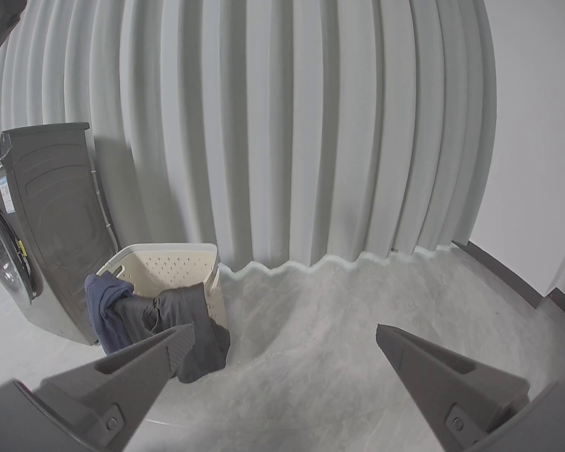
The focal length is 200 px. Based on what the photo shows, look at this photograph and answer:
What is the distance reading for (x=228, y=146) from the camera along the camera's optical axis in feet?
2.55

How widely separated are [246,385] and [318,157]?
90.5 cm

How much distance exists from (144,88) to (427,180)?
1.48 m

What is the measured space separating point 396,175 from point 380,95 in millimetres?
398

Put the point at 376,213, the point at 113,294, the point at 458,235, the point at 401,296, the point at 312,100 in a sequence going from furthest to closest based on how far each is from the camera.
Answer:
the point at 458,235, the point at 376,213, the point at 401,296, the point at 312,100, the point at 113,294

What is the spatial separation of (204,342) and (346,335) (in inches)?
21.05

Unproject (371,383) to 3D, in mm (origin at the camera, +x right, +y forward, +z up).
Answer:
(290, 501, -506)

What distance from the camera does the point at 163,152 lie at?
824mm

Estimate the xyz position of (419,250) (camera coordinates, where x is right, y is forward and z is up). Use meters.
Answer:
(0.942, 1.194, -0.167)

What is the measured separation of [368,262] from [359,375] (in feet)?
2.33

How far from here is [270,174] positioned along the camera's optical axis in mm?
849

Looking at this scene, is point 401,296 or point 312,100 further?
point 401,296

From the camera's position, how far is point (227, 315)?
2.580ft

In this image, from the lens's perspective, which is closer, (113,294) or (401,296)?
(113,294)

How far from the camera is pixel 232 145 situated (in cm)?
79.1

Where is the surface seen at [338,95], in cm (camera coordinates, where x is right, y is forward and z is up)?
(25.9, 79.3, 59.7)

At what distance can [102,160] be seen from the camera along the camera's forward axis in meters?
0.70

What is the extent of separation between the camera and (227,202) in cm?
86.2

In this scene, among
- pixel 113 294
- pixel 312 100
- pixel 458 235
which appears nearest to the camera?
pixel 113 294

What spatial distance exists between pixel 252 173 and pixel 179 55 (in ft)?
1.98

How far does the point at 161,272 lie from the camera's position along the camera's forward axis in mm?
669

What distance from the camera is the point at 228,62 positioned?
0.64 metres

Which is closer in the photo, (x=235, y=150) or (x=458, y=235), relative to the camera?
(x=235, y=150)
